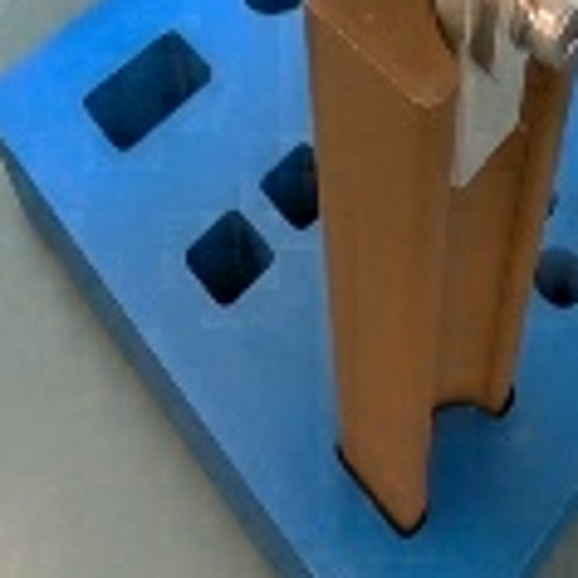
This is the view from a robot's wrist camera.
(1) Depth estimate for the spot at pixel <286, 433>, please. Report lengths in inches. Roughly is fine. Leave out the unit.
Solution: 9
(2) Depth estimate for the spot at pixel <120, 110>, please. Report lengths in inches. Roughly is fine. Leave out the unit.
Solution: 12
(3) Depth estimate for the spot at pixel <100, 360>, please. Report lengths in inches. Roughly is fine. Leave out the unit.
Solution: 12
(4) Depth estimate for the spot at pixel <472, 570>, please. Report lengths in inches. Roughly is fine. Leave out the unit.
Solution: 8
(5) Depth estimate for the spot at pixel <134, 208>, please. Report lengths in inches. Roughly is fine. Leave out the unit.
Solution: 11
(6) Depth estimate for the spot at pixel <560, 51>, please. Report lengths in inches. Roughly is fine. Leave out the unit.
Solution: 4
